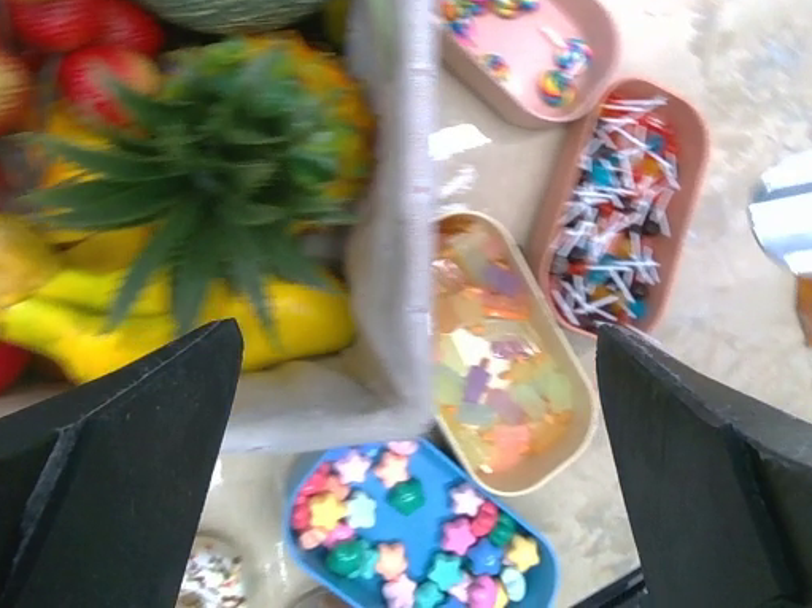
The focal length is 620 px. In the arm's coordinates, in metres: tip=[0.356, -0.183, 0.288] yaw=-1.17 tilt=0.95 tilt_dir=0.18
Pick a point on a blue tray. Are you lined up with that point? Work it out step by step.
Blue tray: at (417, 529)
Where the gripper would land if lowered vertically: (323, 300)
Gap right in the image ≈ 0.070 m
Gap up in the image ≈ -0.157 m
Image right, in the arm's axes = (cos(yaw), sin(yaw)) = (cos(-1.17), sin(-1.17)) = (0.390, -0.921)
Image up, in the arm's axes = (-sin(yaw), cos(yaw)) = (0.921, 0.390)
Move = gap right · image right + gap up · image up = 0.070 · (0.390, -0.921) + (-0.157) · (0.921, 0.390) = (-0.117, -0.126) m
New position = tip + move = (0.356, -0.183) + (-0.117, -0.126) = (0.239, -0.309) m
Distance to move = √((-0.117)² + (-0.126)²) = 0.172 m
Lined up (within 0.02 m)? 0.172 ≥ 0.02, so no
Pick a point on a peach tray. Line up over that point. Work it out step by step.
Peach tray: at (569, 11)
Where the gripper would land if lowered vertically: (323, 300)
Gap right in the image ≈ 0.181 m
Gap up in the image ≈ 0.210 m
Image right, in the arm's axes = (cos(yaw), sin(yaw)) = (cos(-1.17), sin(-1.17)) = (0.390, -0.921)
Image up, in the arm's axes = (-sin(yaw), cos(yaw)) = (0.921, 0.390)
Move = gap right · image right + gap up · image up = 0.181 · (0.390, -0.921) + 0.210 · (0.921, 0.390) = (0.264, -0.085) m
New position = tip + move = (0.356, -0.183) + (0.264, -0.085) = (0.620, -0.268) m
Distance to move = √(0.264² + (-0.085)²) = 0.277 m
Lined up to begin with (within 0.02 m)? 0.277 ≥ 0.02, so no
